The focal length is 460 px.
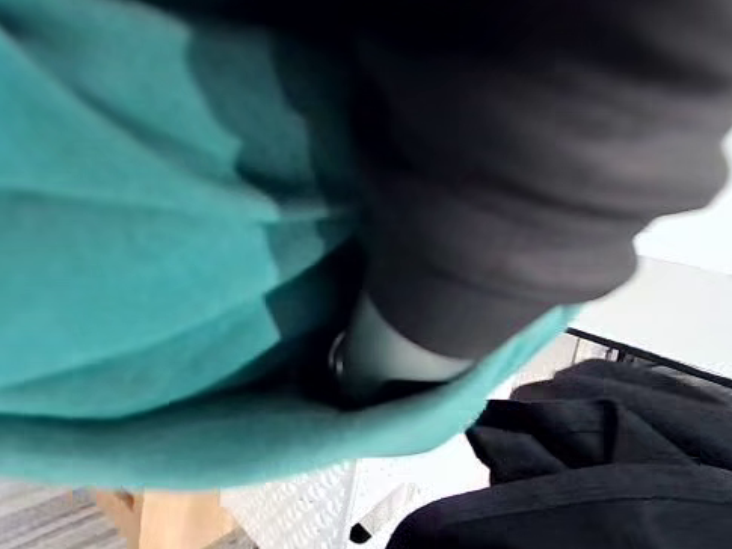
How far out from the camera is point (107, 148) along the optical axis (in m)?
0.080

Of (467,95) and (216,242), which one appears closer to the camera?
(467,95)

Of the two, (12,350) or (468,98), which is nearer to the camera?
(468,98)

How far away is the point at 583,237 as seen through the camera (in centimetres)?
6.6

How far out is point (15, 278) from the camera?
0.264 feet

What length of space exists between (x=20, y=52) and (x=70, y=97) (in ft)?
0.040

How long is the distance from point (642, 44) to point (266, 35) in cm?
5.8

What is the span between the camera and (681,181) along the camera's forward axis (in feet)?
0.199

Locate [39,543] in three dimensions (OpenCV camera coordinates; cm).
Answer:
(-49.0, 40.5, 71.1)

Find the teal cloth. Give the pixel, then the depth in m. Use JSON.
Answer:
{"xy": [77, 228], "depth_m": 0.081}

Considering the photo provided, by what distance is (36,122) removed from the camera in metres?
0.079

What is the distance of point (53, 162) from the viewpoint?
8.0cm

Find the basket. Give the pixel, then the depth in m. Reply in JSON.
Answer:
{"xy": [302, 543], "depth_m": 0.338}

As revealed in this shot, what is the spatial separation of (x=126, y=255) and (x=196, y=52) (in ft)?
0.123

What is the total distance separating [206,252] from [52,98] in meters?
0.037

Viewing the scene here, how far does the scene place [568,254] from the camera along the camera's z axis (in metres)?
0.068

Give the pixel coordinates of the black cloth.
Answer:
[634,515]

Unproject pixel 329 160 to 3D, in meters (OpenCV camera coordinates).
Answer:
(-0.007, -0.021, 0.083)

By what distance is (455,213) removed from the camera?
0.216 ft
